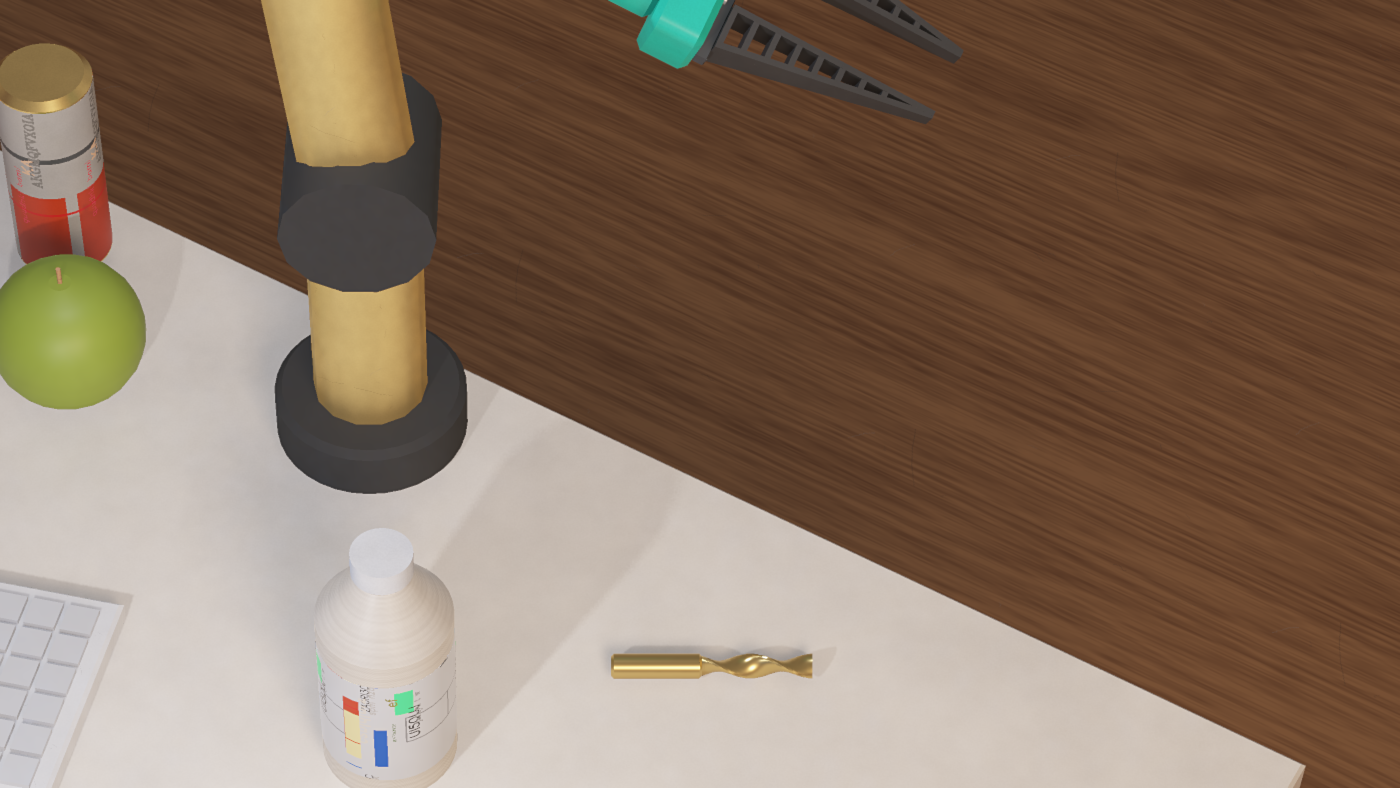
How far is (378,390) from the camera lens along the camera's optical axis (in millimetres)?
1878

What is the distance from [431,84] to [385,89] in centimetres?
158.1

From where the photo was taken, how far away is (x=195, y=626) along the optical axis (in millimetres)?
1850

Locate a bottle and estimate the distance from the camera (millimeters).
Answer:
(386, 667), 1706 millimeters

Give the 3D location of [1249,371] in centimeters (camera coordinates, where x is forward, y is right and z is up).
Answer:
(310.7, 47.2, 1.9)

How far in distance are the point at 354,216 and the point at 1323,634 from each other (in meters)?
1.368

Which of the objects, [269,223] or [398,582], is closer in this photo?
[398,582]

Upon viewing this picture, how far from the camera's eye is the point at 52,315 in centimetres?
188.9

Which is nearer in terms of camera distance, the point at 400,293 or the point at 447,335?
the point at 400,293

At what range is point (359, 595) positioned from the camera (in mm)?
1700

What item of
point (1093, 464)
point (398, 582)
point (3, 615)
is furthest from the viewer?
point (1093, 464)

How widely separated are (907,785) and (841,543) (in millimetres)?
1167

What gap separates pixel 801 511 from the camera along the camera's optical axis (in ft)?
9.798

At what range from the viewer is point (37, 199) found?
195.7 centimetres

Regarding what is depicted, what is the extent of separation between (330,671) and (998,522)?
1330 millimetres

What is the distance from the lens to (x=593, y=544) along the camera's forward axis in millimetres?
1895

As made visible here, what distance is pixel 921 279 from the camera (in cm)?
316.5

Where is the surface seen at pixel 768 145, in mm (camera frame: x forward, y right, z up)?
(3268, 62, 224)
